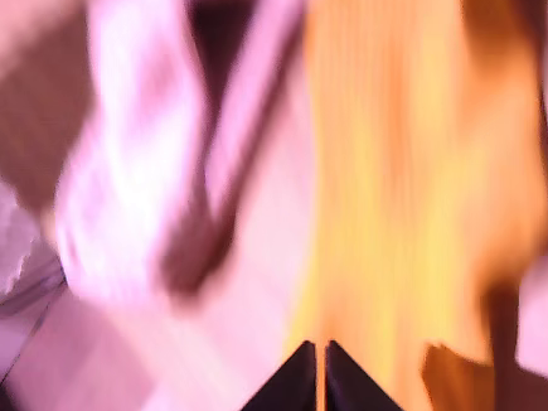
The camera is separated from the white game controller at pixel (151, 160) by 9 in.
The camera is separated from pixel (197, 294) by 9 in.
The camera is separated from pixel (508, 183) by 7 in.
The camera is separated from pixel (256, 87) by 9 in.
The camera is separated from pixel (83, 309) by 55 in.
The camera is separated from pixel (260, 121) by 9 in.
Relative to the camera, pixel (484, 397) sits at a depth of 6 in.
